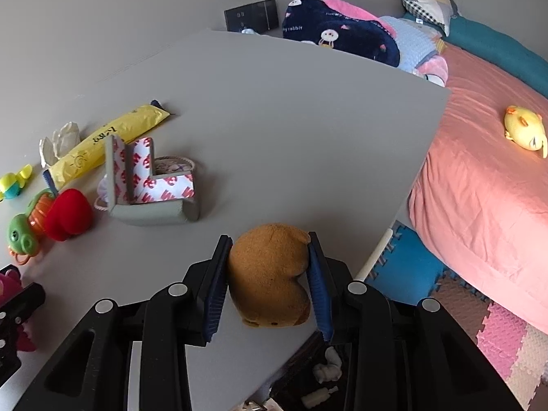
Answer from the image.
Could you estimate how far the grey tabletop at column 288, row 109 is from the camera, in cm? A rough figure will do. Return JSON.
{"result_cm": 23}

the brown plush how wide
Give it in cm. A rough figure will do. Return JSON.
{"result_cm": 3}

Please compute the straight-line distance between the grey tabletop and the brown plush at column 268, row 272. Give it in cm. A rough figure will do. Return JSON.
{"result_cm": 17}

